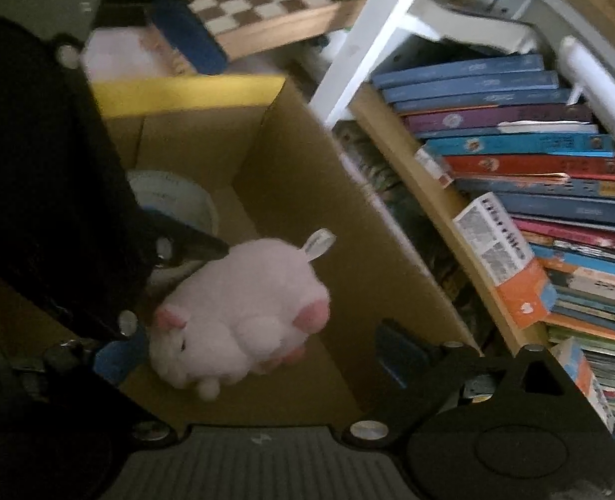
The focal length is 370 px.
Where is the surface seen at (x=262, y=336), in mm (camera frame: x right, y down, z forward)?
(-23, 45, 191)

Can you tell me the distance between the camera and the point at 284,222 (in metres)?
0.265

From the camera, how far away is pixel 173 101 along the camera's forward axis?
0.197m

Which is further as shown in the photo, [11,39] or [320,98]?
[320,98]

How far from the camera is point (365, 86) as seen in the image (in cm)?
46.5

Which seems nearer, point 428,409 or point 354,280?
point 428,409

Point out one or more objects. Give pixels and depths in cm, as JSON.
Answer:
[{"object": "brown-and-white chessboard", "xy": [271, 1], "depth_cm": 37.4}, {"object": "plush toy", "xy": [241, 316], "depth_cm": 19.0}, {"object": "box", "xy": [286, 180], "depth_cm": 25.5}]

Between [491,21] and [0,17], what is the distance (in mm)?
401

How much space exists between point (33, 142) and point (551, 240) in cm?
44.0

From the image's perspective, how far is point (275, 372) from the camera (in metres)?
0.243

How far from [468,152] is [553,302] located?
198 millimetres

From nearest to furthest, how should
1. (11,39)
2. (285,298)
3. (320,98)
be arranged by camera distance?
(11,39), (285,298), (320,98)

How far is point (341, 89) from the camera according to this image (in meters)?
0.413

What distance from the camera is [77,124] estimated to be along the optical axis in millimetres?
74

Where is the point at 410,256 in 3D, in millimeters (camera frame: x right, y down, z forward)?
(57, 4, 199)

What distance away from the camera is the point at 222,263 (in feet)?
0.684

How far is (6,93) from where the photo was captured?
54mm

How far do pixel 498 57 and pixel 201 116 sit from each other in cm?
33.9
